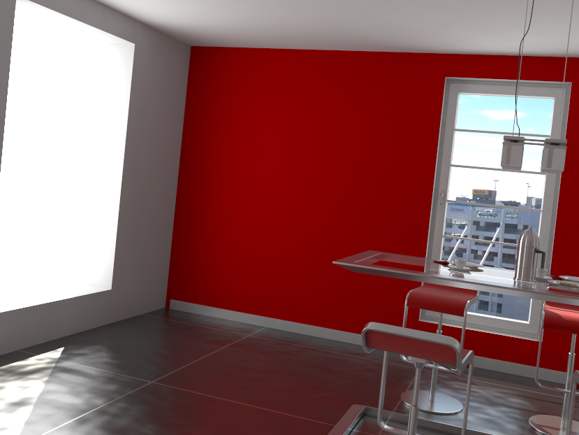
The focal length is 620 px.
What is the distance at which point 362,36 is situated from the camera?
16.1 ft

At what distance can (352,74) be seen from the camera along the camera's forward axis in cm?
550

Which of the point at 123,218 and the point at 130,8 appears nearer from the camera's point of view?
the point at 130,8

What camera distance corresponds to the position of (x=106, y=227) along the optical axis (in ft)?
17.7

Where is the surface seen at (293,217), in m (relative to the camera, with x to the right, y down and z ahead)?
(0.04, 0.00, 5.73)

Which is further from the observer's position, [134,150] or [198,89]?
[198,89]

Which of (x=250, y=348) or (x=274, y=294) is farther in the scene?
(x=274, y=294)

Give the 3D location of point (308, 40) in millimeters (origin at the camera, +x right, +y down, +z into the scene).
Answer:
(163, -1524, 5303)

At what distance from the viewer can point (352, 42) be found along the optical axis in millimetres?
5177

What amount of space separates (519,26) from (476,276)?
6.60 ft

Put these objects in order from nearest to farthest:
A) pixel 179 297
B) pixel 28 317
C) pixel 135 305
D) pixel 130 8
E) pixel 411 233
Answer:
pixel 28 317
pixel 130 8
pixel 411 233
pixel 135 305
pixel 179 297

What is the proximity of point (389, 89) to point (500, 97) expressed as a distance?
0.94 m

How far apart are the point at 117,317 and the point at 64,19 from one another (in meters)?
2.51

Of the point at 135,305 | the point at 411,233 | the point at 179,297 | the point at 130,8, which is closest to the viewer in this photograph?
the point at 130,8

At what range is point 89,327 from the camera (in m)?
5.17

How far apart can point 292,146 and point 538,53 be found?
2.25 metres

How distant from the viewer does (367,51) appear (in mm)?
5452

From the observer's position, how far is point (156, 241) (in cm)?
594

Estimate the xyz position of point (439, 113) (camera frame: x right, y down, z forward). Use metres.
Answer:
(1.29, -0.89, 5.24)

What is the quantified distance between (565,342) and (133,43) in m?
4.32

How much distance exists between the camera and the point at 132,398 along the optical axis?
12.3 ft

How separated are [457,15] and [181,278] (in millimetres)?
3601

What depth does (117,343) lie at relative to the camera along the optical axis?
4.85 m
